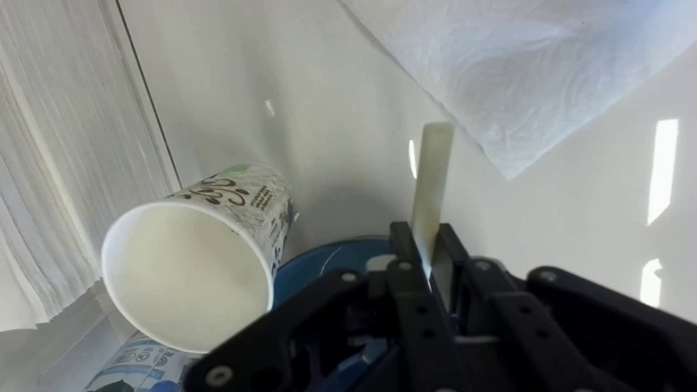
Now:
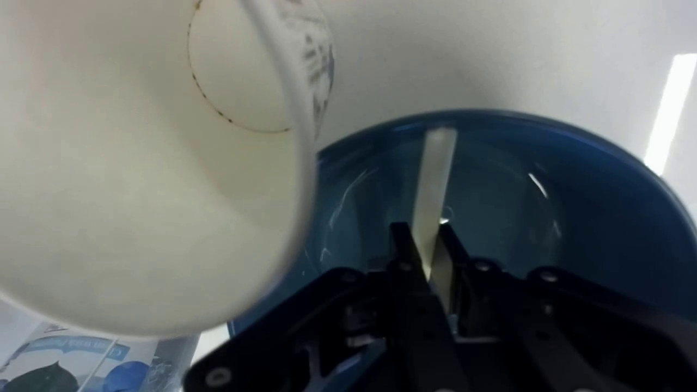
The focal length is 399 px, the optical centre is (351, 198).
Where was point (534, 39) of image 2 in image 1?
[396, 176]
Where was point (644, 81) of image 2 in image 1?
[464, 195]
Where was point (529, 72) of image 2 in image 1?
[398, 193]
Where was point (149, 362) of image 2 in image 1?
[177, 381]
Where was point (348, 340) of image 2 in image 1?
on the gripper
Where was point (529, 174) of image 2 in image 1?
hidden
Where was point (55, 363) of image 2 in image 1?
[121, 380]
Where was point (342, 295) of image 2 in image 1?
on the gripper
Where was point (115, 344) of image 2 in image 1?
[154, 368]
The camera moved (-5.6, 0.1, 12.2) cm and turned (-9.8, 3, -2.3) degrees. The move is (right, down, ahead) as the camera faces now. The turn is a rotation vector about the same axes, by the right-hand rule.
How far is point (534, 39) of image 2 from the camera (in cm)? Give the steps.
Same point in image 1: (396, 176)
Lens distortion: small
Without the rotation = (396, 176) rotated by (9.8, -3, 2.3) degrees = (378, 108)
Disparity in x = 378 - 534 = -156 px
Pixels from centre = 378 - 351 = 27 px
Depth = (focal length · move right - pixels from centre · move ahead) / disparity = (399 · (-5.6) - 27 · 12.2) / (-156) = (-2234.4 - 329.4) / (-156) = -2563.8 / (-156) = 16.4 cm
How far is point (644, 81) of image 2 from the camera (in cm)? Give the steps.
Same point in image 1: (464, 195)
Lens distortion: small
Without the rotation = (464, 195) rotated by (9.8, -3, 2.3) degrees = (445, 131)
Disparity in x = 445 - 644 = -199 px
Pixels from centre = 445 - 351 = 94 px
Depth = (focal length · move right - pixels from centre · move ahead) / disparity = (399 · (-5.6) - 94 · 12.2) / (-199) = (-2234.4 - 1146.8) / (-199) = -3381.2 / (-199) = 17.0 cm
